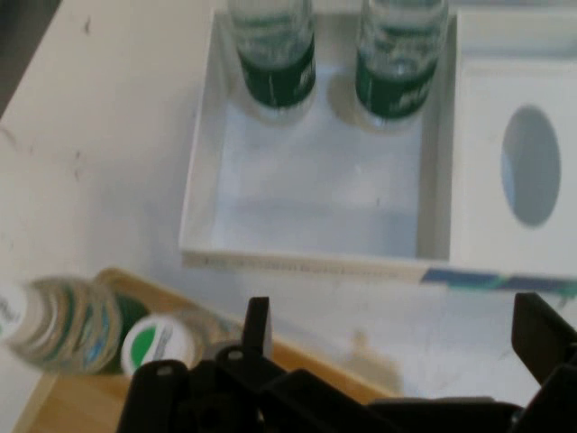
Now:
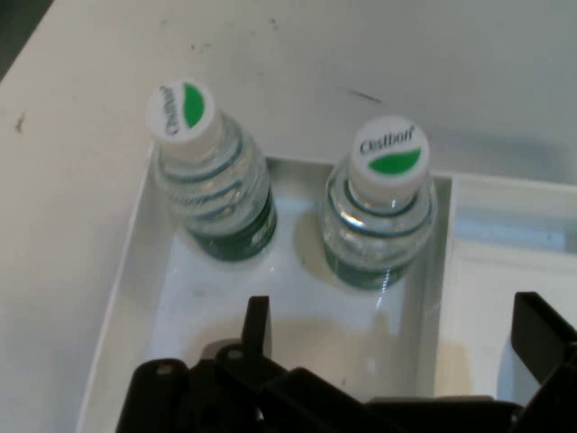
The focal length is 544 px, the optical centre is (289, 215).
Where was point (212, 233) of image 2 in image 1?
[272, 63]
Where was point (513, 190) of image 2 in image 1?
[507, 22]
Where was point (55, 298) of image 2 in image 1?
[135, 159]
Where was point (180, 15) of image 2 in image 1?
out of view
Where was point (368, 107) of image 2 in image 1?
out of view
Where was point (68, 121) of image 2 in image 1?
[128, 21]
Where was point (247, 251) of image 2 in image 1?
[295, 93]
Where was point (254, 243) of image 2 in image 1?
[301, 84]
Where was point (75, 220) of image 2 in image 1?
[144, 98]
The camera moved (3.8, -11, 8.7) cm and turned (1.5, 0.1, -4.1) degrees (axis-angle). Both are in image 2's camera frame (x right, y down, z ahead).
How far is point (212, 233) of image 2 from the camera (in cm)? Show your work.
In image 1: (272, 63)
Lens distortion: small
With the camera's turn undone = (272, 63) rotated by (-1.5, -0.1, 4.1) degrees = (282, 77)
Parallax in y = 77 - 233 = -156 px
Pixels from centre = 77 - 215 = -138 px
Depth = (focal length · move down - pixels from centre · move ahead) / parallax = (544 · (-11) - (-138) · 8.7) / (-156) = (-5984 - (-1200.6)) / (-156) = -4783.4 / (-156) = 30.7 cm
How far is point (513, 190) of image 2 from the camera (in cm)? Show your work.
In image 1: (507, 22)
Lens distortion: small
With the camera's turn undone = (507, 22) rotated by (-1.5, -0.1, 4.1) degrees = (517, 54)
Parallax in y = 54 - 190 = -136 px
Pixels from centre = 54 - 215 = -161 px
Depth = (focal length · move down - pixels from centre · move ahead) / parallax = (544 · (-11) - (-161) · 8.7) / (-136) = (-5984 - (-1400.7)) / (-136) = -4583.3 / (-136) = 33.7 cm
